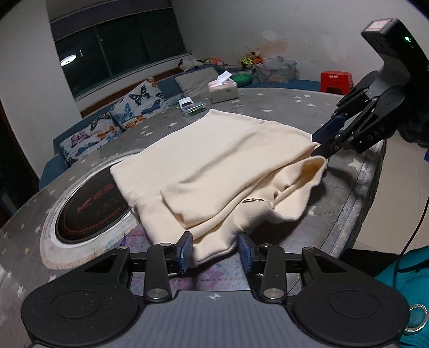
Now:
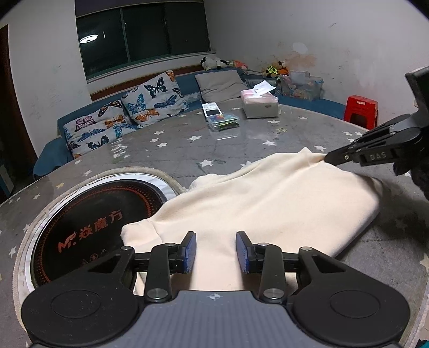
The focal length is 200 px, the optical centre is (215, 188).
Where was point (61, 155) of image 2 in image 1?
[61, 169]
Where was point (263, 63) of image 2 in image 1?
[238, 56]
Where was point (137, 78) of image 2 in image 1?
[121, 89]
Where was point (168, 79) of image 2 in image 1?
[150, 86]
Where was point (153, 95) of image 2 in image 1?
[139, 103]
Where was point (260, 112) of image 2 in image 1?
[223, 96]
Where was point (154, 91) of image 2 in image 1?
[139, 99]
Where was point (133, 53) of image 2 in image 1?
[113, 67]
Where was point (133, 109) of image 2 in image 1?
[122, 119]
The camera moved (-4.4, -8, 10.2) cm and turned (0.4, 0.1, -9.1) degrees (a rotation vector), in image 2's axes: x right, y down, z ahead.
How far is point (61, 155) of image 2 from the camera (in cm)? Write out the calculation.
In image 1: (61, 169)
Lens distortion: too large to triangulate
Depth by eye ≈ 110.1 cm
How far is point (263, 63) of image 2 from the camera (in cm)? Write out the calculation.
In image 1: (238, 56)
Lens distortion: too large to triangulate
Depth by eye ≈ 220.0 cm
